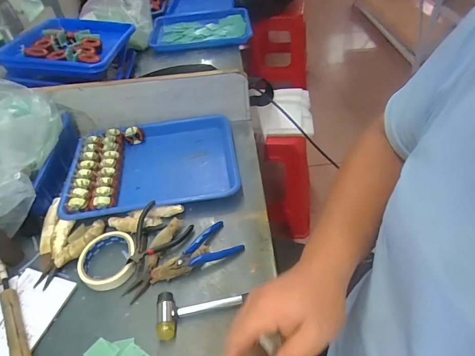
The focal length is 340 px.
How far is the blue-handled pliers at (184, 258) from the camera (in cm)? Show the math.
Edge pixels: (129, 303), (244, 249)
Real span across the view ≈ 19.9 cm
Span in the image = sqrt((244 - 129)^2 + (303 - 249)^2) = 127 px
Distance from the camera = focal length * real span / span in the image = 340 * 19.9 / 127 = 53.3 cm
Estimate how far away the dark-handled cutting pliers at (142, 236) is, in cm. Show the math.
Edge pixels: (137, 273), (193, 225)
Real span across the view ≈ 12.1 cm
Span in the image = sqrt((193 - 137)^2 + (273 - 225)^2) = 74 px
Distance from the camera = focal length * real span / span in the image = 340 * 12.1 / 74 = 55.6 cm
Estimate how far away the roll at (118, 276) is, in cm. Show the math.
Edge pixels: (106, 232), (106, 291)
Real span across the view ≈ 9.3 cm
Span in the image = 291 - 232 = 59 px
Distance from the camera = focal length * real span / span in the image = 340 * 9.3 / 59 = 53.6 cm
